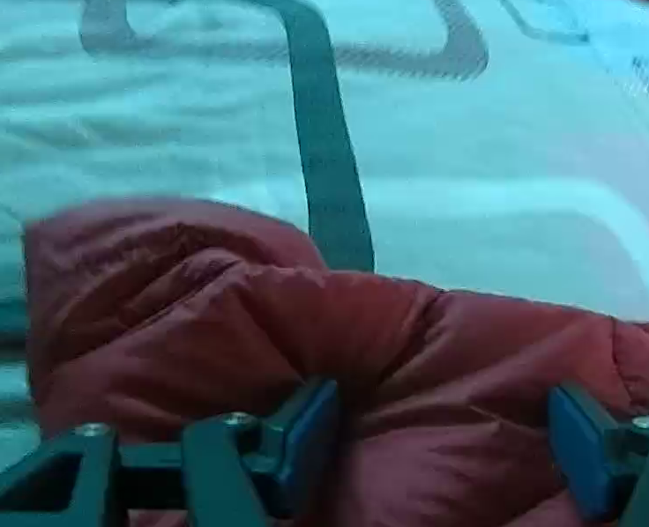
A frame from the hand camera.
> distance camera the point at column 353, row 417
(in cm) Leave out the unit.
13.6
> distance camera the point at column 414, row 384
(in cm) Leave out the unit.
13.6
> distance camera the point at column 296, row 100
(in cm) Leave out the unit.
24.7
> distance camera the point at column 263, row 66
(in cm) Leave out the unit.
25.7
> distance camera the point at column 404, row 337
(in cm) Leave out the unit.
13.8
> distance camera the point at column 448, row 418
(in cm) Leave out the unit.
13.0
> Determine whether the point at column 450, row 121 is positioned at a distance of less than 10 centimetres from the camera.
no
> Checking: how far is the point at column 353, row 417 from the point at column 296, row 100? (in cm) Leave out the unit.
14.6
